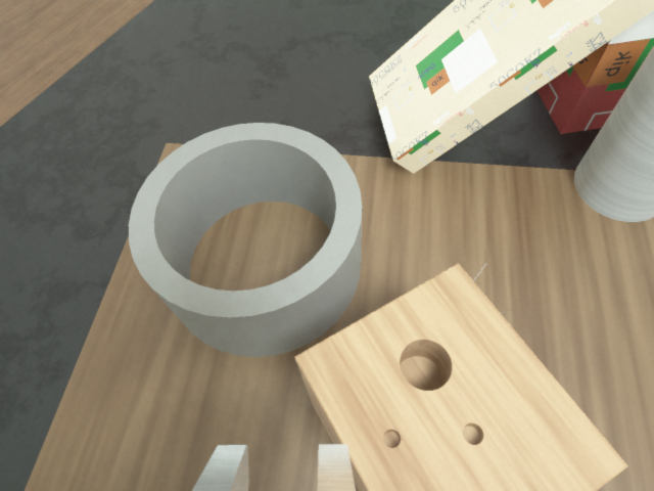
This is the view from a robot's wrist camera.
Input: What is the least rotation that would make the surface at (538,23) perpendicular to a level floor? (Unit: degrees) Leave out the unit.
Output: 47
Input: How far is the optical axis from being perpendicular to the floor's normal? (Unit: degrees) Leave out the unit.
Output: 59
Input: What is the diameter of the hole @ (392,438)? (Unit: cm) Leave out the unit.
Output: 0.5
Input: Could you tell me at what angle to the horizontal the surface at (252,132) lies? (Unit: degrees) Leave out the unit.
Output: 0
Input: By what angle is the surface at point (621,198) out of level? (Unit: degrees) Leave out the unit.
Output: 90
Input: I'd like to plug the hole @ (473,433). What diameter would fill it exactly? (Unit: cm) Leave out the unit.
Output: 0.6
